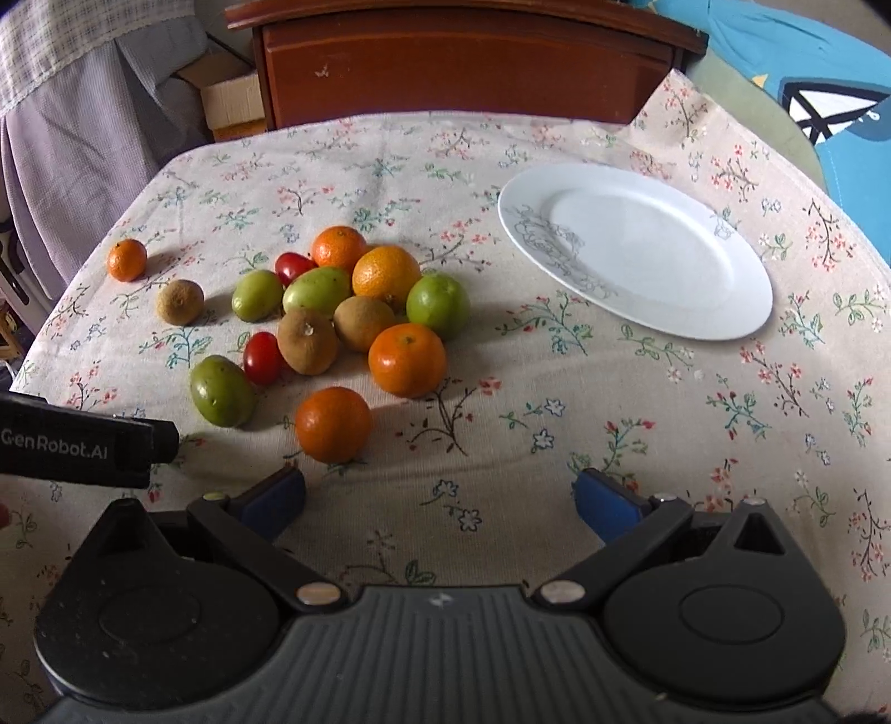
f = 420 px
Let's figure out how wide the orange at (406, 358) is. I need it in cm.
About 3 centimeters
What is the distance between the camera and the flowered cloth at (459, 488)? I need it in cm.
About 15 centimeters
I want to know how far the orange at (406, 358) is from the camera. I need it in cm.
About 17 centimeters
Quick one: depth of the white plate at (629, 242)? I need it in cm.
About 25 centimeters
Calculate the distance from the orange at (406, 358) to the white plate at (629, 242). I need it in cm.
About 19 centimeters
